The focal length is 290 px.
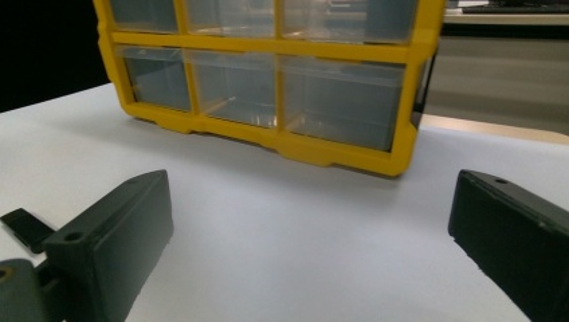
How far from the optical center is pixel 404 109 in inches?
9.48

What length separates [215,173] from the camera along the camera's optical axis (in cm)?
29.5

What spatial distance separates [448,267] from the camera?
19.0 cm

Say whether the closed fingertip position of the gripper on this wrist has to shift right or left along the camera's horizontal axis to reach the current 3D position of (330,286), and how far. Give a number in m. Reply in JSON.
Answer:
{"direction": "right", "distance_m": 0.020}

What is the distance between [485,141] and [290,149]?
9.22 inches

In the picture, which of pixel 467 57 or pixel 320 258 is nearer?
pixel 320 258

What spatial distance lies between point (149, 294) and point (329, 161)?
192 millimetres

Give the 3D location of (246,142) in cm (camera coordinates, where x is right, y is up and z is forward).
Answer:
(-4.5, 2.1, 35.3)

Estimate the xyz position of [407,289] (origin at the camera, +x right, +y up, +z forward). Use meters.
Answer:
(0.076, -0.079, 0.178)

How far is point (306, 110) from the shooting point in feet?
0.976

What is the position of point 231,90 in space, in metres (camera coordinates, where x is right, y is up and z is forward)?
(-0.060, 0.080, 0.332)

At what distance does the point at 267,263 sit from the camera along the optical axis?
7.75 inches

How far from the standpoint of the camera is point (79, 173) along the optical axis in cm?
29.9

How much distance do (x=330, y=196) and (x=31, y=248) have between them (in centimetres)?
22.8

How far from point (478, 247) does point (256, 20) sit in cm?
26.7

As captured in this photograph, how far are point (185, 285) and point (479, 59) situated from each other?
133.5cm

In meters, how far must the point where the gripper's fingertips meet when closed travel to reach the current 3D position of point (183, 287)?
0.124

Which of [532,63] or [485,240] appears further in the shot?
[532,63]

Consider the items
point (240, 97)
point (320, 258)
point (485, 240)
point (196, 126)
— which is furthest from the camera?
point (196, 126)

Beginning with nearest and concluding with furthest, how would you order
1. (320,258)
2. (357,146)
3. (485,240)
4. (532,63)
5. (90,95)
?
(485,240) < (320,258) < (357,146) < (90,95) < (532,63)

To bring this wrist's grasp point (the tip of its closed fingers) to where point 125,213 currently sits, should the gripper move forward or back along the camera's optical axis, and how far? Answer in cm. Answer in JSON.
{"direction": "back", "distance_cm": 4.4}

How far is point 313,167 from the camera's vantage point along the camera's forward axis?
0.303 meters

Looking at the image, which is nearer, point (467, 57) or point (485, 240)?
point (485, 240)

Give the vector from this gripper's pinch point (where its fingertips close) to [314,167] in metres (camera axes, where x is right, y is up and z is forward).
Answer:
(0.023, 0.000, 0.190)

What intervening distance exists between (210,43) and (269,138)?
0.118 metres

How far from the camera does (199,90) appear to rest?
353mm

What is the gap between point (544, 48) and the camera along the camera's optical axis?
1.023 meters
